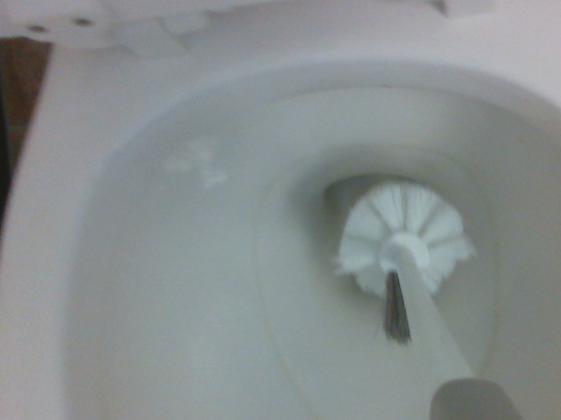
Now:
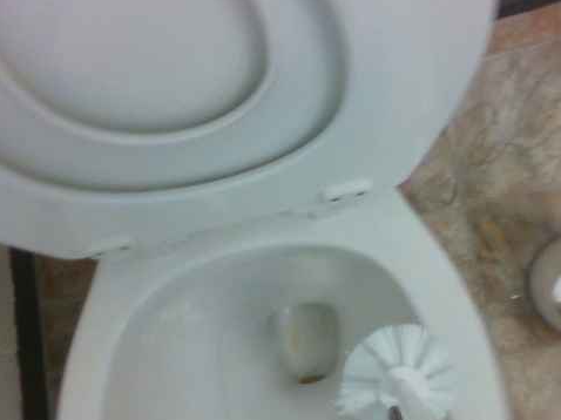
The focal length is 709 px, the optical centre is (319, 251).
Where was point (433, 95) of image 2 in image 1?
out of view
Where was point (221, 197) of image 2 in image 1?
out of view
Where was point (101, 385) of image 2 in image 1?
[54, 270]
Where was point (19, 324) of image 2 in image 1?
out of view
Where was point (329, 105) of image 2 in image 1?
out of view
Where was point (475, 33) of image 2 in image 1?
out of view
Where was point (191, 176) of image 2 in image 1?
out of view
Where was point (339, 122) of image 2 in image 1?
out of view
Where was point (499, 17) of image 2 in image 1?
out of view
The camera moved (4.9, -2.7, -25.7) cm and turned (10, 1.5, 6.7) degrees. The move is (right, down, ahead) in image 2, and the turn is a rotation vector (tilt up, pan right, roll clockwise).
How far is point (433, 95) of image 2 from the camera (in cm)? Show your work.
Same point in image 1: out of view, so can't triangulate
Depth by eye ≈ 43.0 cm
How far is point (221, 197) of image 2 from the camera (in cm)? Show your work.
Same point in image 1: out of view, so can't triangulate
Depth by eye ≈ 50.8 cm
